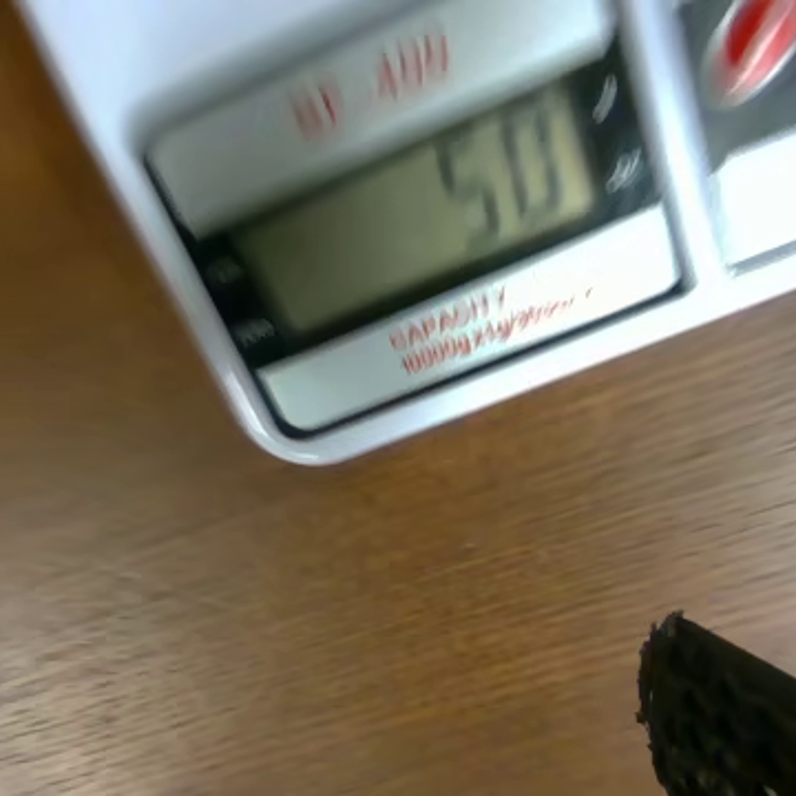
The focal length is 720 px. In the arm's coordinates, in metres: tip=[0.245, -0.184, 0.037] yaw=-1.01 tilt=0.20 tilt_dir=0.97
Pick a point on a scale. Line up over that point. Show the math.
Scale: pixel (458, 191)
Going straight down, the gripper lands at: (334, 505)
Offset right in the picture ≈ 0.018 m
Offset up in the picture ≈ 0.059 m
Picture right, in the arm's axes = (cos(yaw), sin(yaw)) = (cos(-1.01), sin(-1.01)) = (0.532, -0.847)
Picture up, in the arm's axes = (-sin(yaw), cos(yaw)) = (0.847, 0.532)
Move = offset right × picture right + offset up × picture up = 0.018 × (0.532, -0.847) + 0.059 × (0.847, 0.532) = (0.060, 0.016) m
Target = tip + move = (0.245, -0.184) + (0.060, 0.016) = (0.305, -0.168) m
Distance to move = √(0.060² + 0.016²) = 0.062 m
Lined up to begin with (within 0.02 m)? 0.062 ≥ 0.02, so no
